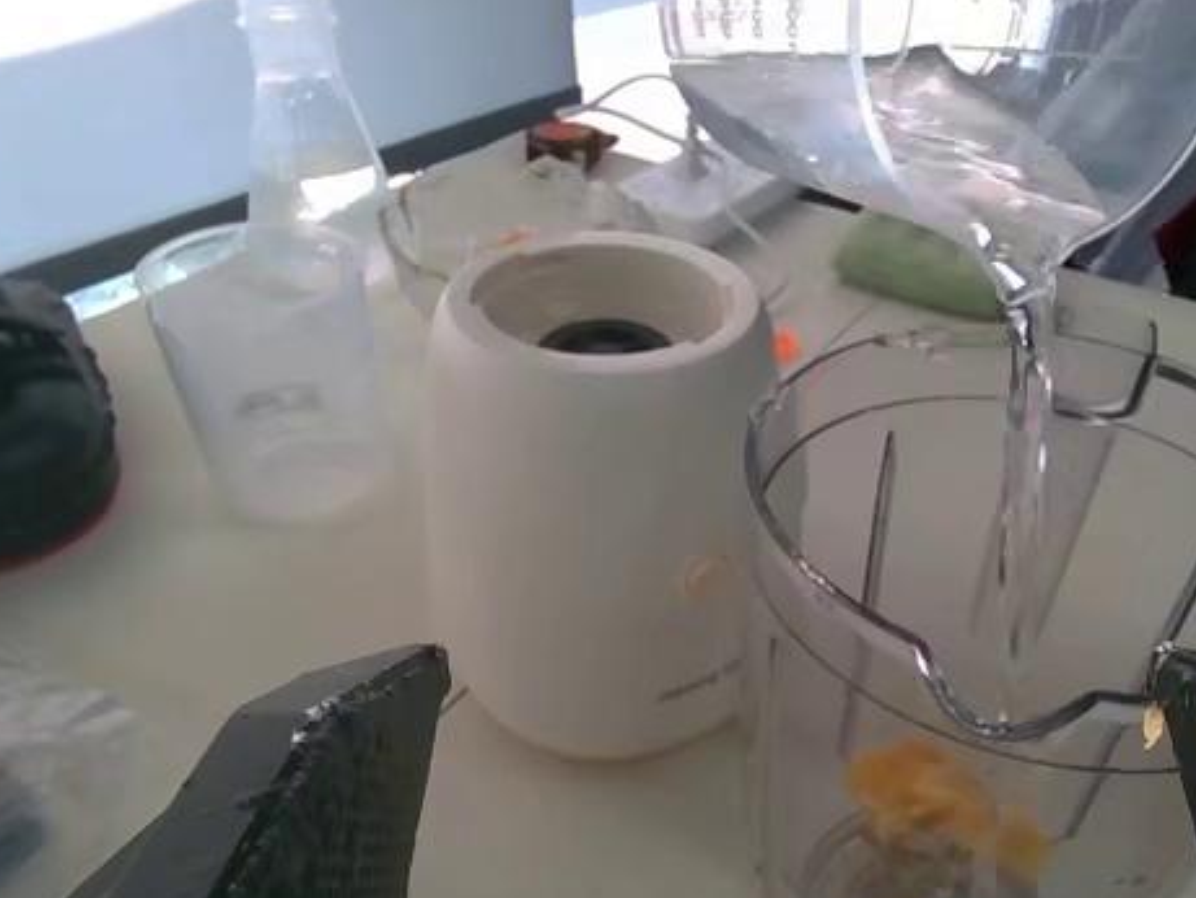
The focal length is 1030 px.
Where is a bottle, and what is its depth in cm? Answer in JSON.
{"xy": [317, 169], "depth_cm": 61.4}
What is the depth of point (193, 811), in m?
0.066
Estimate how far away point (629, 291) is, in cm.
36.2
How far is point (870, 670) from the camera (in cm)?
17.9
